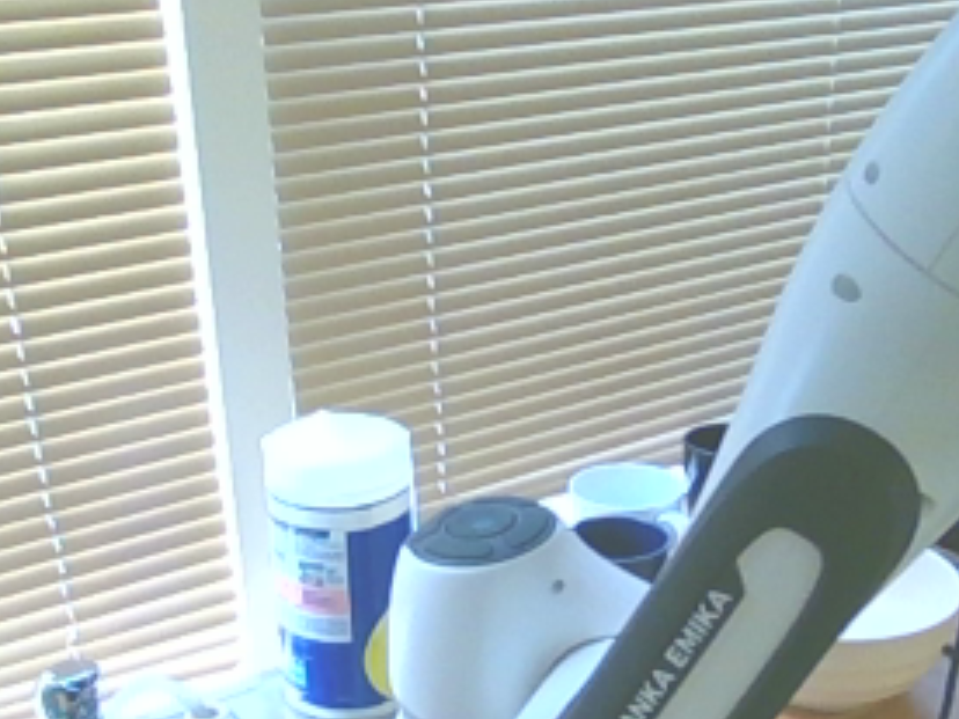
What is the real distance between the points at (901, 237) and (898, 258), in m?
0.010
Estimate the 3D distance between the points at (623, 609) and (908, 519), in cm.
17.7
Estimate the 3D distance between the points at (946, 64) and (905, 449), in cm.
12.0
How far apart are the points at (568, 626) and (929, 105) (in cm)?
26.8
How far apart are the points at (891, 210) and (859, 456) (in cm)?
7.9
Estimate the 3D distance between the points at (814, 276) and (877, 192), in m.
0.034
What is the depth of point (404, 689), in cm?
64.5
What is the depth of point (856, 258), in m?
0.450
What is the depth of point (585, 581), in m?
0.608
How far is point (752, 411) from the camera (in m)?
0.470
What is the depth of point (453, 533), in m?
0.624
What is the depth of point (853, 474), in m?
0.440
